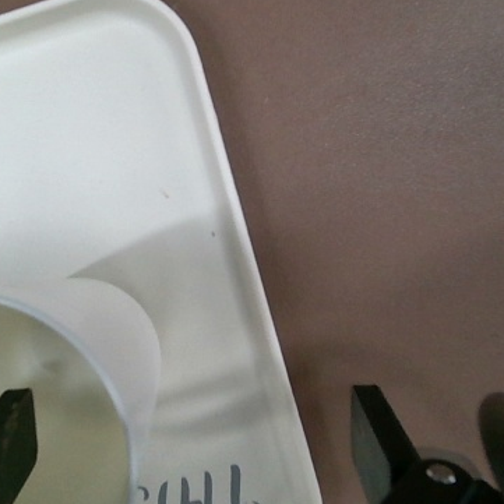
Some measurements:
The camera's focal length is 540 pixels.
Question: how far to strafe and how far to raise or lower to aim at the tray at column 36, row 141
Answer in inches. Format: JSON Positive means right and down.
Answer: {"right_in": -2.3, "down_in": -3.0}

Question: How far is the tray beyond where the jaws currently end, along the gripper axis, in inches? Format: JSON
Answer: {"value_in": 1.8}

